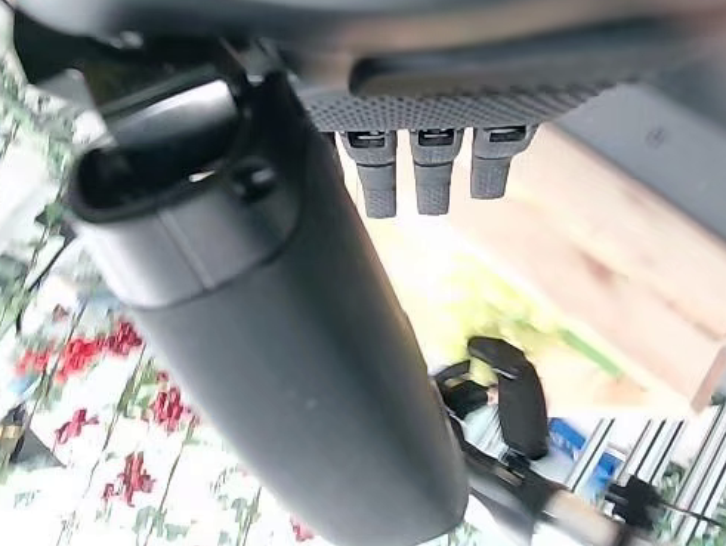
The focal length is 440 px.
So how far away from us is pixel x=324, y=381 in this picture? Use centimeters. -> ~7.5 cm.
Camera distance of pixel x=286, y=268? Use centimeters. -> ~6.5 cm.
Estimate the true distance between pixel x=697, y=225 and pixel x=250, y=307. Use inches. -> ~16.4 in.
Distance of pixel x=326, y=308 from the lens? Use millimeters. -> ~71 mm.
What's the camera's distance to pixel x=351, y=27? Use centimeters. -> ~5.1 cm.
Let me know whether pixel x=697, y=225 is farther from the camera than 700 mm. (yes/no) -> No.
